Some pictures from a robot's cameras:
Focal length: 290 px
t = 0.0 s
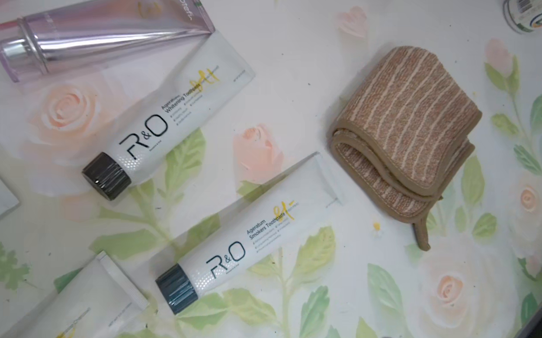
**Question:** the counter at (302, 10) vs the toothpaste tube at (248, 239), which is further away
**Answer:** The counter.

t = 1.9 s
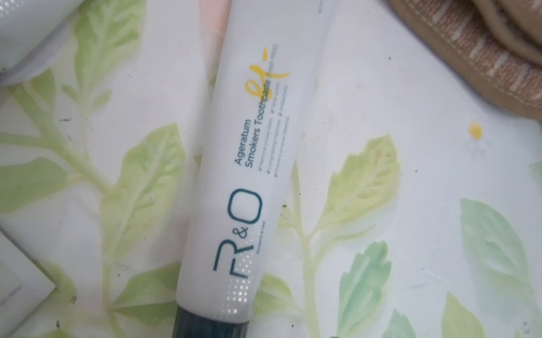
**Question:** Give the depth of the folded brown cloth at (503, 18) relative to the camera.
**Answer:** 14.8 cm.

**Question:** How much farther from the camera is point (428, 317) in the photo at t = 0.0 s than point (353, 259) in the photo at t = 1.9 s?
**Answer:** 14.1 cm.

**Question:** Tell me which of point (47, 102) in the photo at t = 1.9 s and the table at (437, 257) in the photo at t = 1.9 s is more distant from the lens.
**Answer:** The table at (437, 257) in the photo at t = 1.9 s.

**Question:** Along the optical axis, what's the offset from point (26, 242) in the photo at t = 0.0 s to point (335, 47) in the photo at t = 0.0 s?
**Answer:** 11.7 cm.

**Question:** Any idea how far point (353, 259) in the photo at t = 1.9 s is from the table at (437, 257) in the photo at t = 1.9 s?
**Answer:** 4.2 cm.

